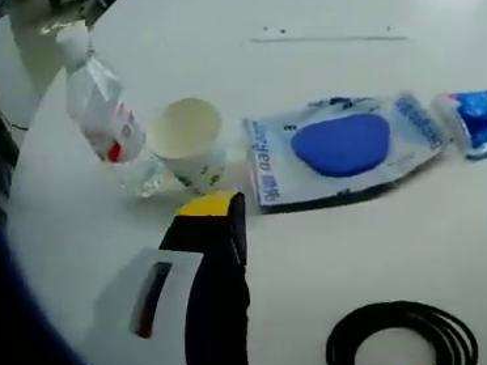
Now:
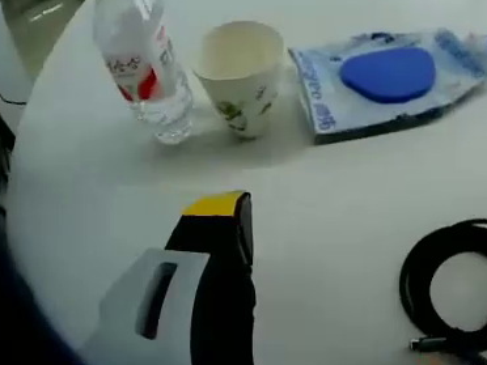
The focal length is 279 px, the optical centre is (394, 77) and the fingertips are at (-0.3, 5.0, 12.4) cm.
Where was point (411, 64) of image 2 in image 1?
[364, 135]
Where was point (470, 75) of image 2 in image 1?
[427, 145]
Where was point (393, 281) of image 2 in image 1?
[321, 347]
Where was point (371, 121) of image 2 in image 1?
[315, 195]
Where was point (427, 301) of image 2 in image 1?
out of view
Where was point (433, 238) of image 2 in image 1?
[359, 315]
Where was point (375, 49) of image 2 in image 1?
[330, 117]
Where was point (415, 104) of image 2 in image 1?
[363, 177]
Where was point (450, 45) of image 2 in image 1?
[411, 110]
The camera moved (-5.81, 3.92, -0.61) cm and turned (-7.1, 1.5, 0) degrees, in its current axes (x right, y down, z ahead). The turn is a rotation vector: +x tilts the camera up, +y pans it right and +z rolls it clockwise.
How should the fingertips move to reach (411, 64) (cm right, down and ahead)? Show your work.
In image 1: (364, 135)
Lens distortion: small
With the camera's turn undone = (364, 135) rotated by (7.1, -1.5, 0) degrees = (357, 100)
Parallax in x = 357 − 411 = -54 px
Pixels from centre = 357 − 394 = -37 px
Depth = (focal length × move right − pixels from centre × move ahead) ÷ parallax = (279 × (-5.81) − (-37) × (-0.61)) ÷ (-54) = (-1620.99 − 22.57) ÷ (-54) = -1643.56 ÷ (-54) = 30.4 cm
Right of the camera = (x − centre x) × depth ÷ focal length = (411 − 394) × 30.4 ÷ 279 = 1.9 cm
Down from the camera = (y − centre y) × depth ÷ focal length = (64 − 77) × 30.4 ÷ 279 = -1.4 cm
From the fingertips = (right, down, depth) − fingertips = (1.9, -1.4, 30.4) − (-0.3, 5.0, 12.4) = (2.2, -6.4, 18.0) cm
Between the fingers? no
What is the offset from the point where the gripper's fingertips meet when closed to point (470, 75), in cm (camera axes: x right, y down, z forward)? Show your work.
In image 1: (427, 145)
Lens distortion: small
With the camera's turn undone = (427, 145) rotated by (7.1, -1.5, 0) degrees = (419, 109)
Parallax in x = 419 − 470 = -51 px
Pixels from centre = 419 − 394 = 25 px
Depth = (focal length × move right − pixels from centre × move ahead) ÷ parallax = (279 × (-5.81) − 25 × (-0.61)) ÷ (-51) = (-1620.99 − (-15.25)) ÷ (-51) = -1605.74 ÷ (-51) = 31.5 cm
Right of the camera ≈ 8.8 cm
Down from the camera ≈ -0.2 cm
From the fingertips = (right, down, depth) − fingertips = (8.8, -0.2, 31.5) − (-0.3, 5.0, 12.4) = (9.1, -5.2, 19.1) cm
Between the fingers? no
